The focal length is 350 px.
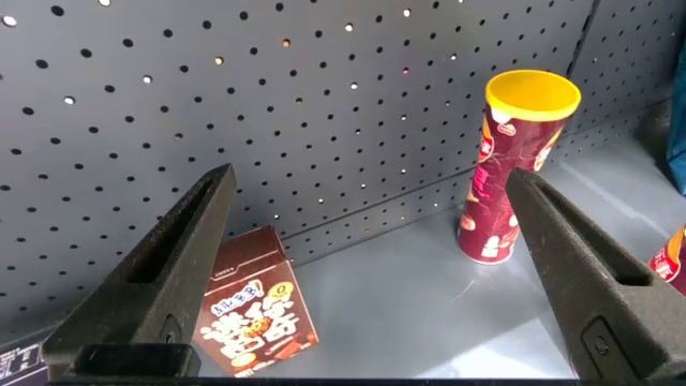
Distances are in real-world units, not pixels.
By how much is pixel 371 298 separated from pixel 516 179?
0.997 ft

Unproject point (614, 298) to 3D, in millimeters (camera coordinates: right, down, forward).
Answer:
(56, 21, 73)

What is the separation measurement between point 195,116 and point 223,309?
148 millimetres

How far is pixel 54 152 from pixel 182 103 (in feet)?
0.307

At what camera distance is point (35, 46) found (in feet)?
0.674

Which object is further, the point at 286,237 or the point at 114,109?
the point at 286,237

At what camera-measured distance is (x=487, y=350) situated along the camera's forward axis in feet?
1.125

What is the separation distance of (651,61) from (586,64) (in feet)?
0.370

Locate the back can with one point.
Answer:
(515, 161)

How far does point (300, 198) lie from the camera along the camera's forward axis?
36.9 cm

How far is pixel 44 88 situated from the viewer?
22.0 cm

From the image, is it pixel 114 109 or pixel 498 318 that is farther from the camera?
pixel 498 318

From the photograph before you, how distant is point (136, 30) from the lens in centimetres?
21.9

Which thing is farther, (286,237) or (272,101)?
(286,237)

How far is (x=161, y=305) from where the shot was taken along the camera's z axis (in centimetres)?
7.4

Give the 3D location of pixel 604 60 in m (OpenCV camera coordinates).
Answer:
(0.294, -0.153, 0.394)

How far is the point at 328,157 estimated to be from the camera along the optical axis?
347 millimetres

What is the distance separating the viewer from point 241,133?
296 mm
